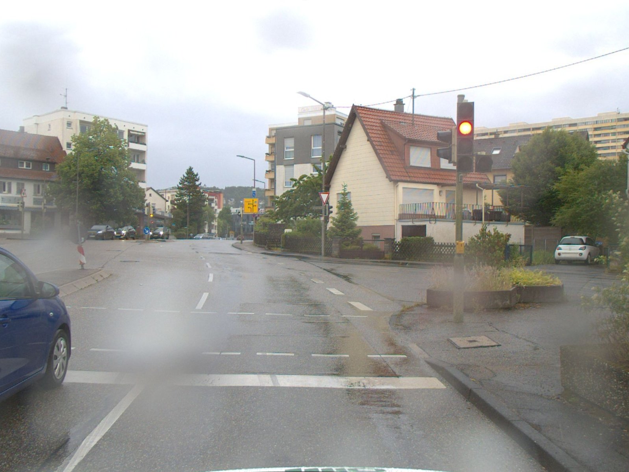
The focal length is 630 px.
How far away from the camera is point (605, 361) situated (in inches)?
197

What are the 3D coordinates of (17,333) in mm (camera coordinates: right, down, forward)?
(-2406, 754, 5104)

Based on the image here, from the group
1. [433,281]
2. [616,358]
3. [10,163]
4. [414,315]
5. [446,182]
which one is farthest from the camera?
[10,163]

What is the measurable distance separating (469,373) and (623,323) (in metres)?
1.74

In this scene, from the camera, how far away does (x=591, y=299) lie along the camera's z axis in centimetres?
591

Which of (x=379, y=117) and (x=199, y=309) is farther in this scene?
(x=379, y=117)

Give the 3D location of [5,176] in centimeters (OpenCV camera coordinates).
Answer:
(-3743, -687, 7623)

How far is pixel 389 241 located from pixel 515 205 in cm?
1624

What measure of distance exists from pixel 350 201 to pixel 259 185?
30.7m

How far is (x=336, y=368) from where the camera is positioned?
7209 millimetres

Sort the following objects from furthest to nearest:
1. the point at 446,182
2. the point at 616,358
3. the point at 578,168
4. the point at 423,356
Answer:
the point at 446,182, the point at 578,168, the point at 423,356, the point at 616,358

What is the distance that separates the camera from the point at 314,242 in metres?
37.6

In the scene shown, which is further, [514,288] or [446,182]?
[446,182]

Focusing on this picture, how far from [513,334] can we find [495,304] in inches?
107

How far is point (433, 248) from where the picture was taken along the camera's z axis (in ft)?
114

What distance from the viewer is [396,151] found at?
39.2 meters

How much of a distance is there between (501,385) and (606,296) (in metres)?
1.20

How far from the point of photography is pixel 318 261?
1177 inches

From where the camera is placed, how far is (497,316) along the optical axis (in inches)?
420

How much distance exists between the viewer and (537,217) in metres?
46.4

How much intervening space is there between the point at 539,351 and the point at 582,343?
2.01 metres

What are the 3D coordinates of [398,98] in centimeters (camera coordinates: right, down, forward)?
(570, -883, 4298)

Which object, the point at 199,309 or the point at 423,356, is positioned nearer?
the point at 423,356
